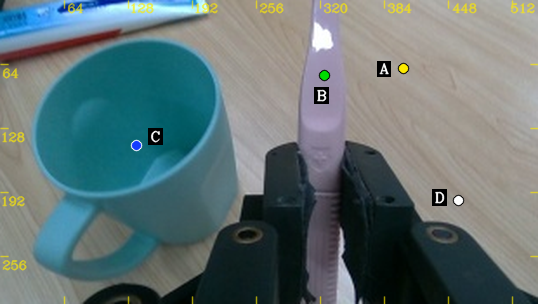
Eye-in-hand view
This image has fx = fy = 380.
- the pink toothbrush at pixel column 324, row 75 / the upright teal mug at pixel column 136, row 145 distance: 19 cm.
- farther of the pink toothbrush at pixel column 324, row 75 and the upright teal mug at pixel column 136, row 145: The upright teal mug.
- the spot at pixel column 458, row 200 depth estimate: 24 cm.
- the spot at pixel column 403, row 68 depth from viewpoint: 30 cm.
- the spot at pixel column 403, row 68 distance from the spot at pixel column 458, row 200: 12 cm.
